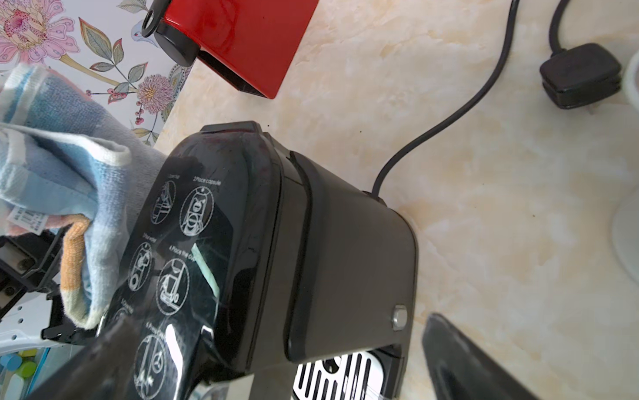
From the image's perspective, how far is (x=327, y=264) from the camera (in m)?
0.171

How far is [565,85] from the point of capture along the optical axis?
25.0cm

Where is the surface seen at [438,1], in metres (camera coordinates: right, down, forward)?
(0.144, -0.229, 0.360)

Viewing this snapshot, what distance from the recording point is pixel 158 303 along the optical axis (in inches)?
5.16

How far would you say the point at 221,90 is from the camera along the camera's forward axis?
554 millimetres

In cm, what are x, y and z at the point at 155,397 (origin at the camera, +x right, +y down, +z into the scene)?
(-6.8, 7.5, 11.9)

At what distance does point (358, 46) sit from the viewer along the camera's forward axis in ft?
1.327

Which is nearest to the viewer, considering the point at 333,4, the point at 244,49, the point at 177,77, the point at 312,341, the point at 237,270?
the point at 237,270

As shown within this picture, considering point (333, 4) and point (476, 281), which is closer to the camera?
point (476, 281)

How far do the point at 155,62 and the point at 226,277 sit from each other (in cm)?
71.0

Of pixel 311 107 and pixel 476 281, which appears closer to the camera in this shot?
pixel 476 281

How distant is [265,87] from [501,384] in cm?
44.5

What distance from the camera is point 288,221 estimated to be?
13.7 centimetres

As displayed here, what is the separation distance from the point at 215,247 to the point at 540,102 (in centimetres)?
31.4

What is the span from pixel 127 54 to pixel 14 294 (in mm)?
591

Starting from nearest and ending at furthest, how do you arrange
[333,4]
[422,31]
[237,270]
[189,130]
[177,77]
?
[237,270] → [422,31] → [333,4] → [189,130] → [177,77]

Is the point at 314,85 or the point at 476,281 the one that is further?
the point at 314,85

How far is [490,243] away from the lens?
28.9 centimetres

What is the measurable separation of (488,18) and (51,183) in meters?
0.413

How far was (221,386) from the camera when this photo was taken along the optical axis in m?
0.118

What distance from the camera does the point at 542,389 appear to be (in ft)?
0.841

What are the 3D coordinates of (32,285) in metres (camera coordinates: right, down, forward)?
(-0.195, 0.055, 0.179)

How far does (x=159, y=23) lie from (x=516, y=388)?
44.0 centimetres
